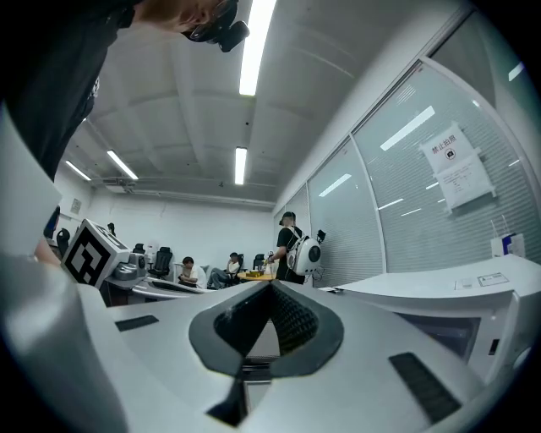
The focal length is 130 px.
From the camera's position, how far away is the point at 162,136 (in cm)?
223.5

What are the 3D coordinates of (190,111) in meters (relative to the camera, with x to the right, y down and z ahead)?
(-1.564, -2.056, 1.814)

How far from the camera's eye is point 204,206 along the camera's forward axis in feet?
11.995

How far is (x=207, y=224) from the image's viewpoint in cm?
352.6

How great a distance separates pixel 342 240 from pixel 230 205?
133.61 inches

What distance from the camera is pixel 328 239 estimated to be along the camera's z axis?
144.3 centimetres

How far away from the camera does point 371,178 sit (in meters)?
0.924

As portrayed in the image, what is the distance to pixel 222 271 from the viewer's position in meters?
2.985

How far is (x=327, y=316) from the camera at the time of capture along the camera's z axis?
59 millimetres

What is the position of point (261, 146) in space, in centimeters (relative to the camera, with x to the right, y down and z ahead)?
(-22.7, -165.2, 277.9)

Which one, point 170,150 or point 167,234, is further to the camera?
point 167,234

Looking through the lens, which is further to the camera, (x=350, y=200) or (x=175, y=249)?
(x=175, y=249)

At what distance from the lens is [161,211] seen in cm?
324.9

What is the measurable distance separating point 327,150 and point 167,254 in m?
4.346

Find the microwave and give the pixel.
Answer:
[460, 314]

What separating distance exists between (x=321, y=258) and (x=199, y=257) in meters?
3.173

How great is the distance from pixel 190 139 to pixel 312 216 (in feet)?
10.091

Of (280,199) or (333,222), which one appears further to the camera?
(280,199)
